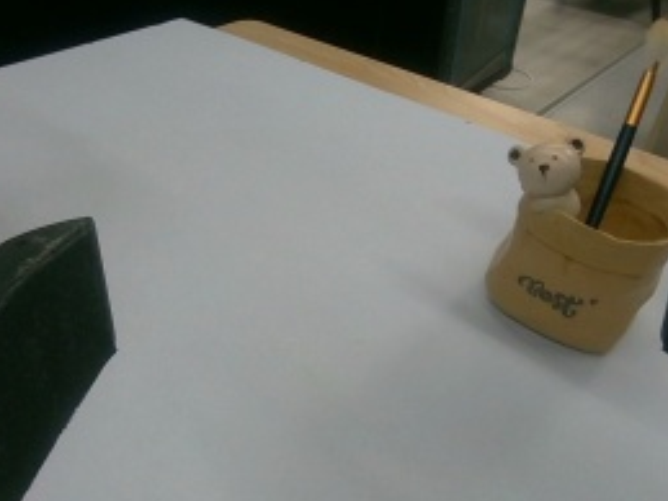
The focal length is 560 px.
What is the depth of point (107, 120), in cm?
47.9
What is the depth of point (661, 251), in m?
0.249
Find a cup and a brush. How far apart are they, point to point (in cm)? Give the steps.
Cup: pixel (573, 272), depth ≈ 26.8 cm
Brush: pixel (661, 37), depth ≈ 28.2 cm
Difference in the image plane ≈ 12.9 cm
Depth difference = 28.2 − 26.8 = 1.4 cm
Total distance = √(difference in the image plane² + depth difference²) = √(12.9² + 1.4²) = 13.0 cm
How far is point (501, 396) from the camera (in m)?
0.272
